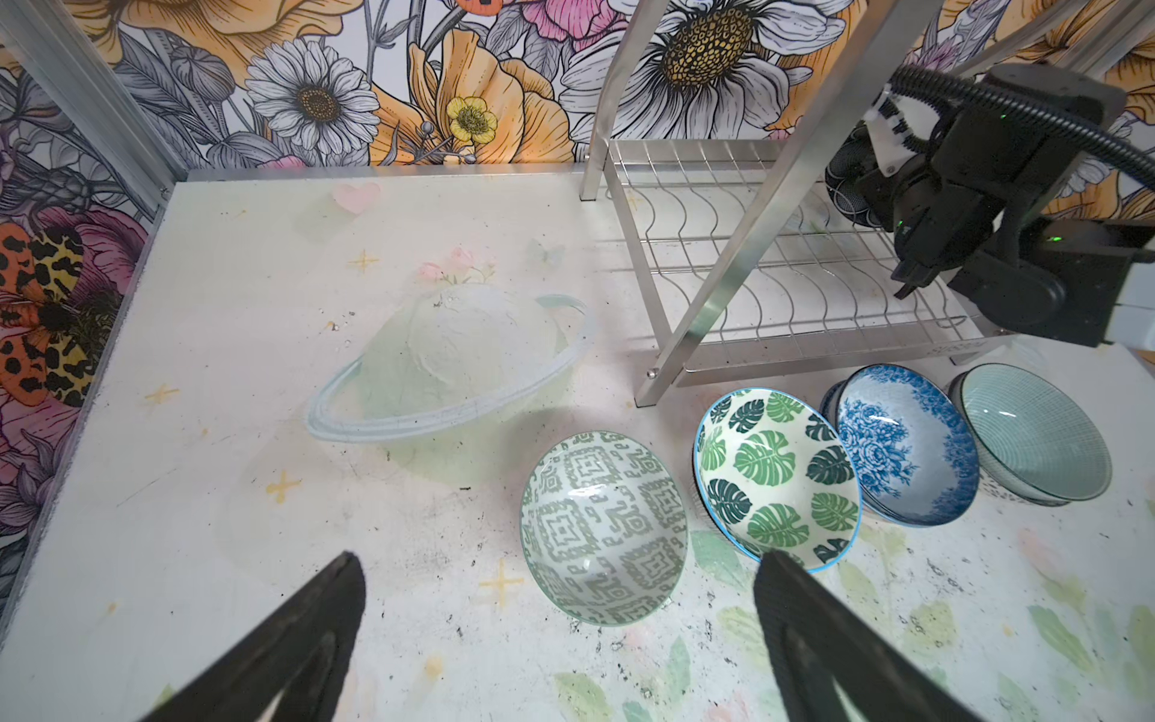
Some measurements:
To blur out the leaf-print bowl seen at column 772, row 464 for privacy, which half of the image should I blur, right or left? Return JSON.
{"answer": "right"}
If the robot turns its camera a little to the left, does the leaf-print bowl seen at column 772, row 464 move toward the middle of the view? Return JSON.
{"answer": "no"}
